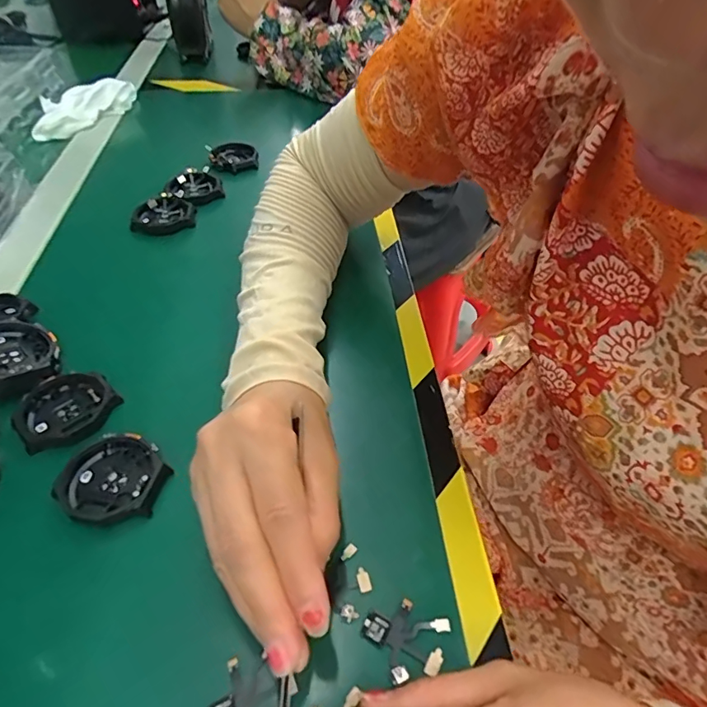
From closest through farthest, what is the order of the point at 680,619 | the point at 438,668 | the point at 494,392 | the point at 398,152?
the point at 438,668 < the point at 398,152 < the point at 680,619 < the point at 494,392

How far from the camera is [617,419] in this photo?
24.4 cm

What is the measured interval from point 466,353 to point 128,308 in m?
0.876

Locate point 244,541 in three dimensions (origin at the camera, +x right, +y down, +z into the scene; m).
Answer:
(-0.040, 0.070, 0.179)

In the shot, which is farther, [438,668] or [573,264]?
[573,264]

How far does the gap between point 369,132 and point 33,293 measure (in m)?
0.287

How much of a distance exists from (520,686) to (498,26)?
0.254 metres

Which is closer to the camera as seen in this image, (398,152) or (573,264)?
(573,264)

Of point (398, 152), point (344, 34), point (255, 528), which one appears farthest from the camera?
point (344, 34)

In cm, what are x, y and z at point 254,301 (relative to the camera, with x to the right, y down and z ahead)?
(-6.1, -3.2, 29.8)

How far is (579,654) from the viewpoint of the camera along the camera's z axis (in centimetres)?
34.5

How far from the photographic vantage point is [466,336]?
53.54 inches

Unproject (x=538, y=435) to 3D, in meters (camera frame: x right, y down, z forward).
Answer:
(0.146, 0.065, 0.381)

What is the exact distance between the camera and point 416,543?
9.41 inches

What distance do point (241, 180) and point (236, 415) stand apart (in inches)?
14.41

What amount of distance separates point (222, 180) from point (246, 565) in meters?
0.402

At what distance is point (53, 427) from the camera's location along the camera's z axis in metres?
0.280

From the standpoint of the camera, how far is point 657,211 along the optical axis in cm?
19.4

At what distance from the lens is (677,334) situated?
0.206 metres

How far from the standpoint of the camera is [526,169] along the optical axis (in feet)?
0.841

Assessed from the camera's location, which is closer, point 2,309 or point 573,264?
point 573,264

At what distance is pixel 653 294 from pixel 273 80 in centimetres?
65.5

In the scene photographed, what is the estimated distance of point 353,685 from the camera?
19.9 centimetres
